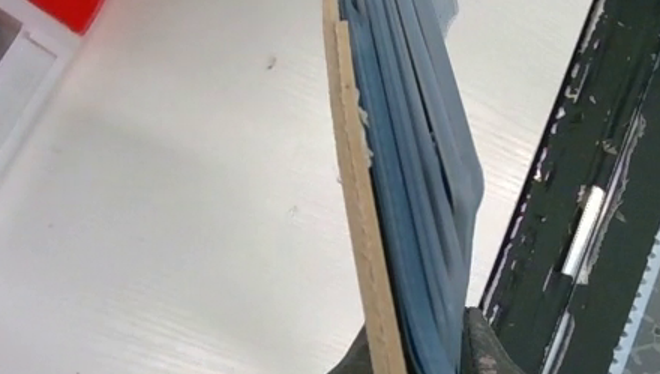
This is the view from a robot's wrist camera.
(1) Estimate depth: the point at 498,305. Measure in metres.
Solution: 0.442
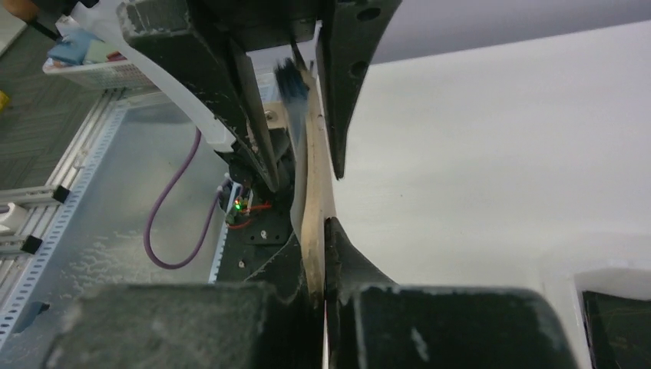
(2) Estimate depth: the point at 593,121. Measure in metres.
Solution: 0.466
